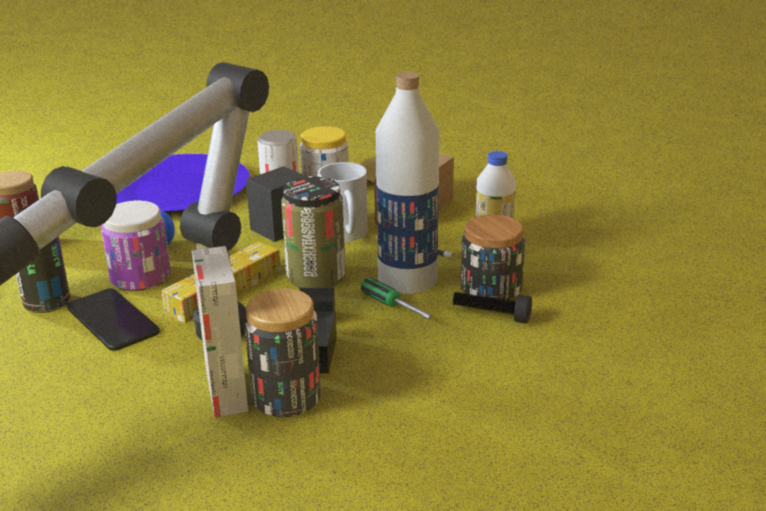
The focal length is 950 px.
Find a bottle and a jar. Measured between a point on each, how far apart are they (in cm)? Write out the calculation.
Bottle: at (408, 191), depth ≈ 129.5 cm
Jar: at (313, 232), depth ≈ 133.2 cm
Difference in the image plane ≈ 14.3 cm
Depth difference = 133.2 - 129.5 = 3.7 cm
Distance = sqrt(difference in the image plane^2 + depth difference^2) = sqrt(14.3^2 + 3.7^2) = 14.8 cm
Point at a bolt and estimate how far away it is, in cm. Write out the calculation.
Location: (497, 305)
Edge pixels: (452, 297), (530, 310)
Size in the image = sqrt((530 - 452)^2 + (310 - 297)^2) = 79 px
Real size ≈ 11.0 cm
Depth = focal length * real size / size in the image = 950 * 11.0 / 79 = 132.3 cm
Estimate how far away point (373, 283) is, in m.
1.348
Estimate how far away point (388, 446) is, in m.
1.067
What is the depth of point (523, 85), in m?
2.229
